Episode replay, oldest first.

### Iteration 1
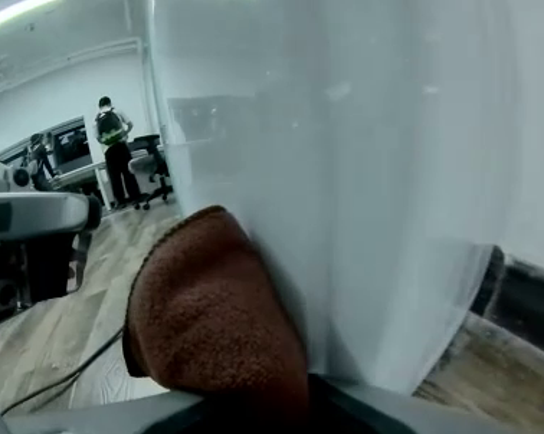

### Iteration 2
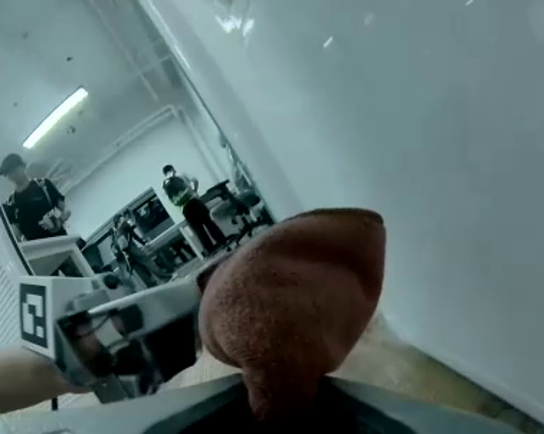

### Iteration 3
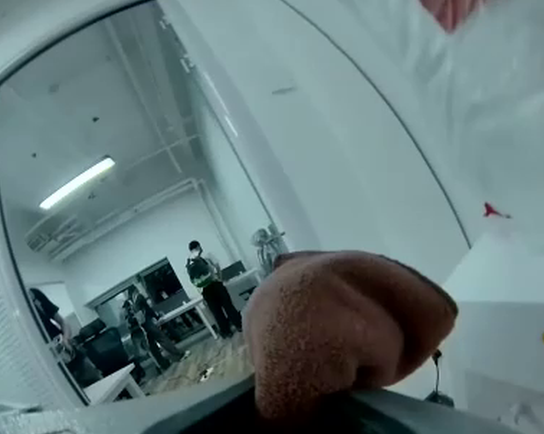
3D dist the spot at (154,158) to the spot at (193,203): 44.3 inches.
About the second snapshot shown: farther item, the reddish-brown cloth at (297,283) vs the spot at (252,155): The spot at (252,155).
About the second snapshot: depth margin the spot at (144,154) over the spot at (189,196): 32.8 inches.
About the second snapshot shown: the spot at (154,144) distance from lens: 164.8 inches.
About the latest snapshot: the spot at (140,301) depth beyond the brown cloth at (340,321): 121.7 inches.
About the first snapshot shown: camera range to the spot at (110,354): 9.9 inches.
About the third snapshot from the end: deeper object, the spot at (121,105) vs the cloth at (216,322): The spot at (121,105).
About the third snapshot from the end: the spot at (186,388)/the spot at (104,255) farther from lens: The spot at (104,255).
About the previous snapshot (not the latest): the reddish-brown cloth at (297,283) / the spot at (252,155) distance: 23.6 inches.
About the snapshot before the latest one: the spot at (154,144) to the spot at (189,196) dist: 70.8 inches.
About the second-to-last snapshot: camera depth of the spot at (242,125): 25.1 inches.
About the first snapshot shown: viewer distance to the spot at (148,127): 146.6 inches.
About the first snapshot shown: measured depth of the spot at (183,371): 2.9 inches.
